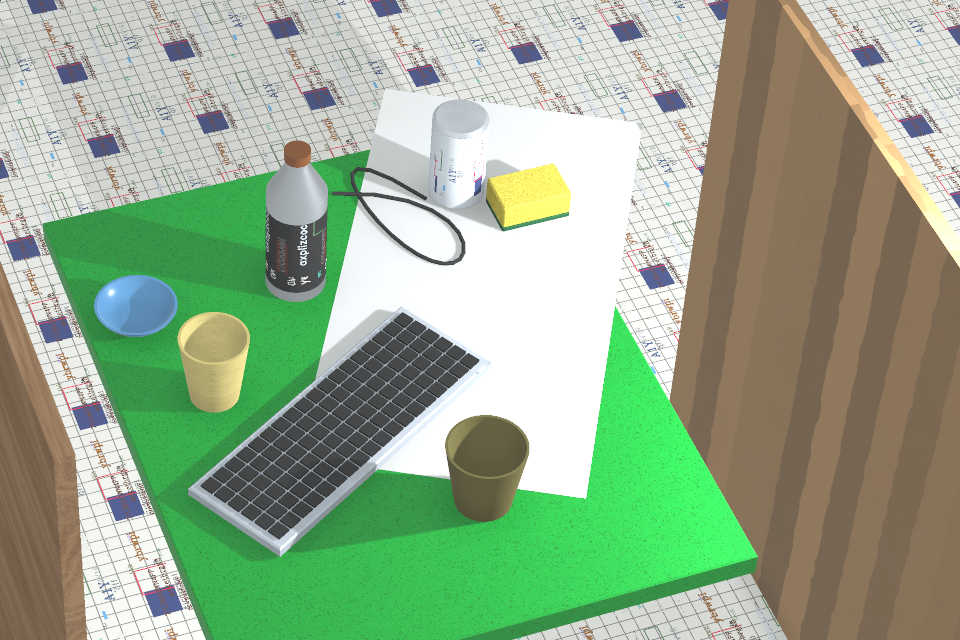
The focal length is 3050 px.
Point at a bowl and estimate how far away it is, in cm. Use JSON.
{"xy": [135, 305], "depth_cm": 344.3}
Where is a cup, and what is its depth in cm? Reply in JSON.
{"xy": [214, 359], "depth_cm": 336.2}
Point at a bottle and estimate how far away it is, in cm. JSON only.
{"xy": [296, 227], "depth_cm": 337.9}
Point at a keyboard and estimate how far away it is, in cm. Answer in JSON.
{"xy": [339, 431], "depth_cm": 331.2}
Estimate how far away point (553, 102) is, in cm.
472.1
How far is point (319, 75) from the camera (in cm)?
473.5
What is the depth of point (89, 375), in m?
4.279
